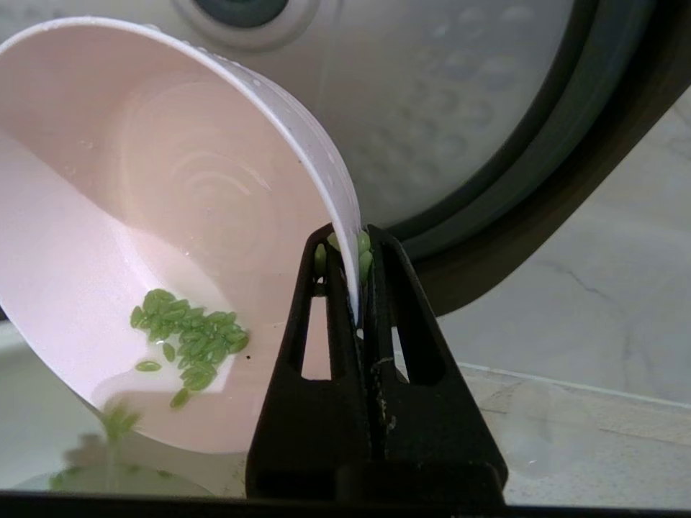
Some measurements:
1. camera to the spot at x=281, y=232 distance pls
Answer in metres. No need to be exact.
The spot at x=281, y=232 is at a depth of 0.18 metres.
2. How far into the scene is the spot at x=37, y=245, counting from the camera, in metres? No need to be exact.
Measured from the camera, the spot at x=37, y=245 is 0.17 metres away.
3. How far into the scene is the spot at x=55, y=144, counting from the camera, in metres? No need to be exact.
The depth of the spot at x=55, y=144 is 0.16 metres.
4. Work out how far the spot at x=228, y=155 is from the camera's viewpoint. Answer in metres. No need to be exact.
The distance between the lens and the spot at x=228, y=155 is 0.17 metres.
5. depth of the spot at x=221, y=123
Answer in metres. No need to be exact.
Relative to the camera, the spot at x=221, y=123 sits at a depth of 0.16 metres.
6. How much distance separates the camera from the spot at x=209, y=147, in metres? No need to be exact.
Looking through the camera, the spot at x=209, y=147 is about 0.17 metres away.
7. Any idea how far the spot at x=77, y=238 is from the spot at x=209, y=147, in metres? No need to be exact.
The distance of the spot at x=77, y=238 from the spot at x=209, y=147 is about 0.07 metres.
